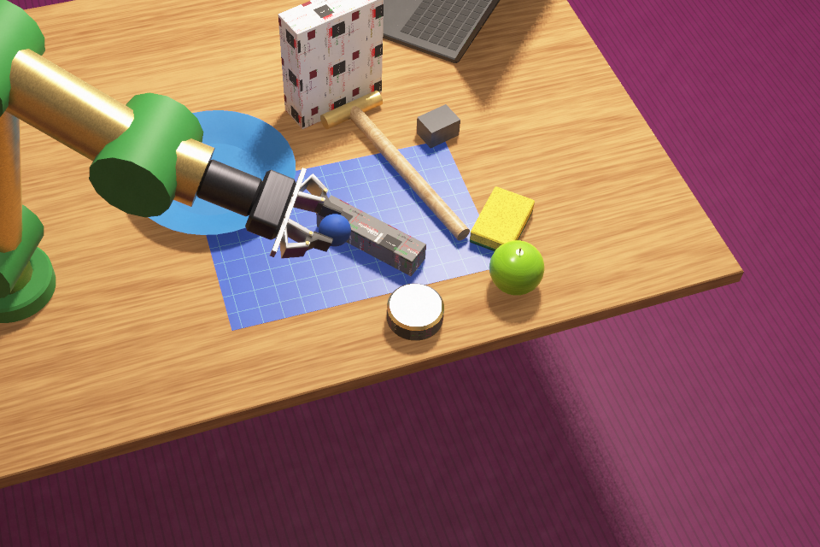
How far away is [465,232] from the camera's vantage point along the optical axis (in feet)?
5.77

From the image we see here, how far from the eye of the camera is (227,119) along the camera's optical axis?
6.184 feet

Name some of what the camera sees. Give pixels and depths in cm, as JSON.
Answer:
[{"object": "block", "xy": [438, 126], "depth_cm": 186.9}, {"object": "box", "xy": [330, 55], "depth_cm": 181.7}]

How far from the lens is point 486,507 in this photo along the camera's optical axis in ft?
7.67

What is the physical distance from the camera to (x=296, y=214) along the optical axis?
1.79m

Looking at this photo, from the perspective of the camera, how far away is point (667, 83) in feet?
10.27

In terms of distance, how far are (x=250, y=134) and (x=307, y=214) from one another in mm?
189

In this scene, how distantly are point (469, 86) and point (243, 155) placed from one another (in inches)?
16.61

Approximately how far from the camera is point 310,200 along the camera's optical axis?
137.1cm

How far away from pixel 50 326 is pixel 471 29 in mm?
922

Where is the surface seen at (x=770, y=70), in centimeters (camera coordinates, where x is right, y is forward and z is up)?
(102.0, 317.6, 57.5)

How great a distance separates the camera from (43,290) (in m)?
1.65

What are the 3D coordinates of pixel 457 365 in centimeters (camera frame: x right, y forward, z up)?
(10.8, 254.6, -20.9)

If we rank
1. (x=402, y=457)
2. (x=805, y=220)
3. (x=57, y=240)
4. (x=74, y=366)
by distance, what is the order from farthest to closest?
1. (x=805, y=220)
2. (x=402, y=457)
3. (x=57, y=240)
4. (x=74, y=366)

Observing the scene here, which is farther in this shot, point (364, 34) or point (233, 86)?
point (233, 86)

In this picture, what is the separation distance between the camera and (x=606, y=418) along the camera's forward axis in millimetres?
2478

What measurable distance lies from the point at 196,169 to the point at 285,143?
552 mm
